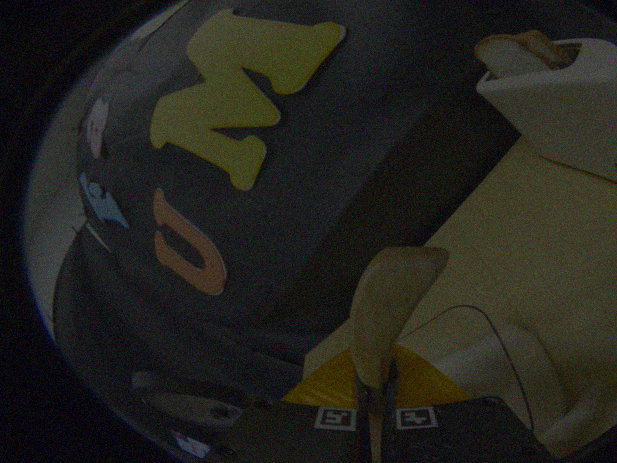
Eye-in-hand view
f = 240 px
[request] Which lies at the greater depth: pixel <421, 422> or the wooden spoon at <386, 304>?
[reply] wooden spoon at <386, 304>
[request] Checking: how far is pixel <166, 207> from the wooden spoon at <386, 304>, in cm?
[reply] 63.1
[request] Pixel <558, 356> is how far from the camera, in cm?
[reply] 10.5
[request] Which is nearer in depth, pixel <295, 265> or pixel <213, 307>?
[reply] pixel <295, 265>
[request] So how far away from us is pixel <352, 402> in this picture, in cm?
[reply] 7.2
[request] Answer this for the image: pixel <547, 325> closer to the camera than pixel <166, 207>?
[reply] yes
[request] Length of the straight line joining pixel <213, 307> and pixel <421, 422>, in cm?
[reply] 86.0
